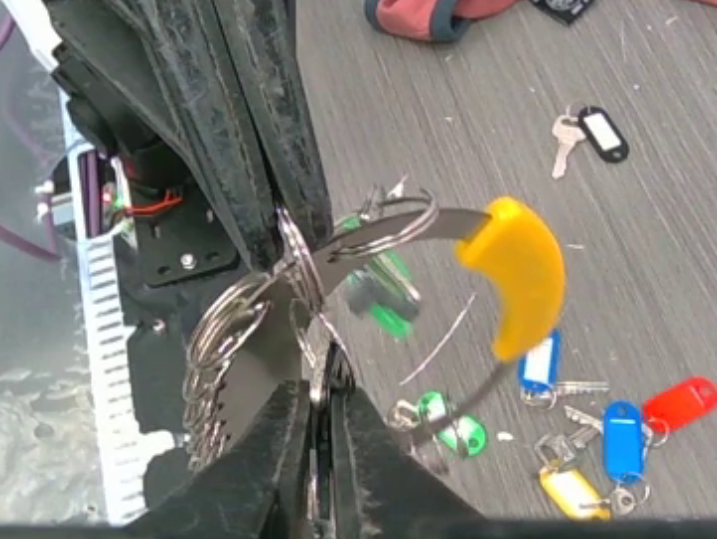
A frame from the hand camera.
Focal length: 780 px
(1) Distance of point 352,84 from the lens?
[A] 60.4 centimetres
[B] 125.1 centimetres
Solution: [A]
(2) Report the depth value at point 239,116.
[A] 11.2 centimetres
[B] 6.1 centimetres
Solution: [A]
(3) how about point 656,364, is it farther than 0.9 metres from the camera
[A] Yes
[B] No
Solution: [B]
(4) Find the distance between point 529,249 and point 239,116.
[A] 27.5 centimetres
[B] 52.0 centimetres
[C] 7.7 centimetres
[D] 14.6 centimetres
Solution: [C]
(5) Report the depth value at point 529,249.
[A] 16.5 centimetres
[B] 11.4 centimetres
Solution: [A]
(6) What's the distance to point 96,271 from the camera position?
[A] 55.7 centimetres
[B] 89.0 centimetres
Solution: [A]
